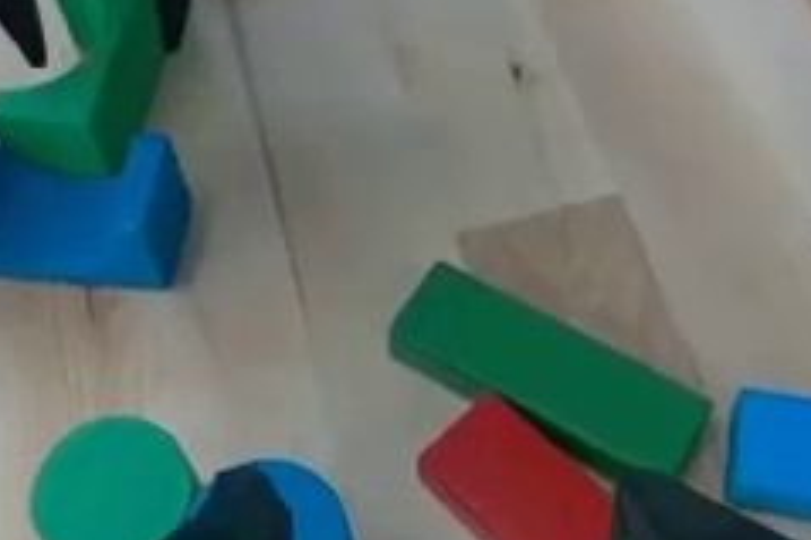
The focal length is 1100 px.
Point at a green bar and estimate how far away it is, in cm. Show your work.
Pixel: (480, 341)
Opposite edges: (408, 303), (690, 452)
Span in pixels = √((690 - 408)² + (452 - 303)²) = 319 px
Physical span ≈ 7.4 cm
Distance = focal length × physical span / span in pixels = 1100 × 7.4 / 319 = 25.5 cm
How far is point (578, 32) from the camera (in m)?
0.323
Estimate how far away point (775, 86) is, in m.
0.307
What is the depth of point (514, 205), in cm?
29.5
